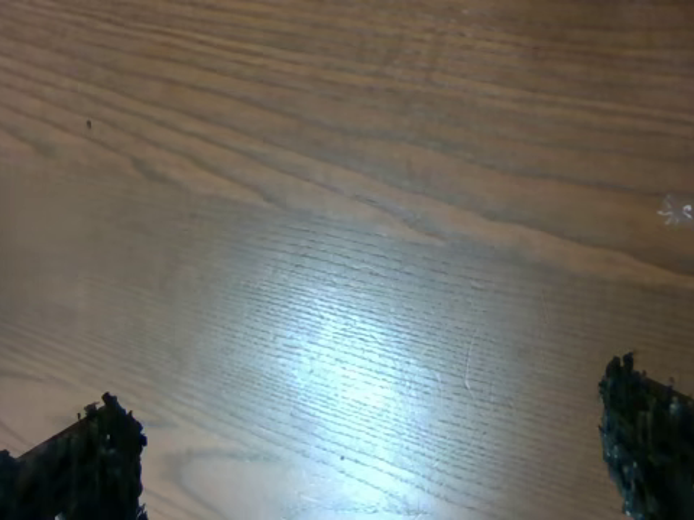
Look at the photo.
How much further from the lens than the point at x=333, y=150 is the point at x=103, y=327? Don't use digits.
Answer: eighty-one millimetres
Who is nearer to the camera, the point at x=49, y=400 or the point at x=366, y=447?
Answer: the point at x=366, y=447
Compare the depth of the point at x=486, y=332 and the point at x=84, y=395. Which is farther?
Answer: the point at x=84, y=395
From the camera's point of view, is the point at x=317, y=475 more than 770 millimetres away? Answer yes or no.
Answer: no
